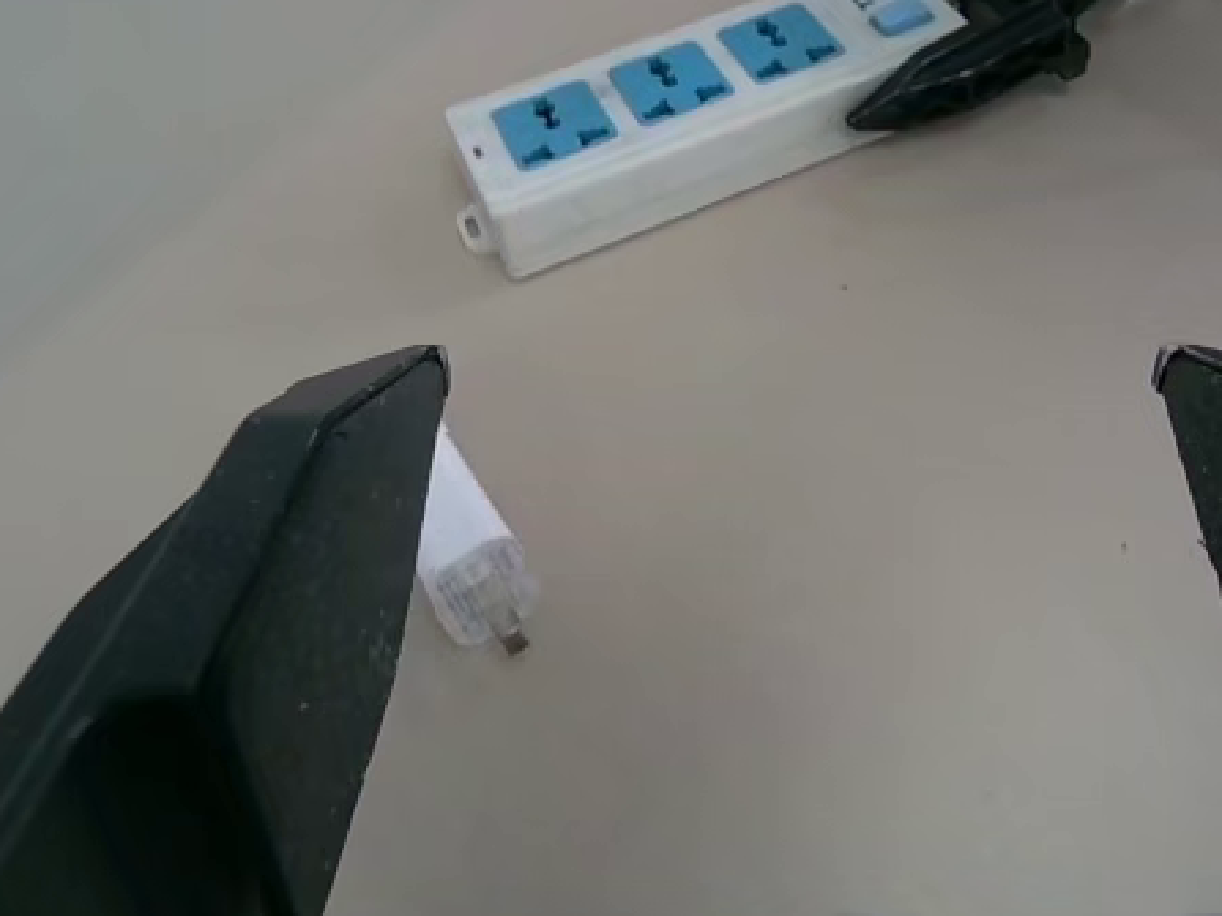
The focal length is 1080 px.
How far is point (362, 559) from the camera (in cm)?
8.0
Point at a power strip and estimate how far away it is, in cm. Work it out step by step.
Location: (687, 116)
Endpoints: (476, 195), (961, 26)
Size in pixels = sqrt((961 - 476)^2 + (195 - 26)^2) = 514 px
Actual size: about 16.5 cm
Depth = focal length * actual size / size in pixels = 1080 * 16.5 / 514 = 34.7 cm
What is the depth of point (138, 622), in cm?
6.1
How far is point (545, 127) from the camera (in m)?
0.341
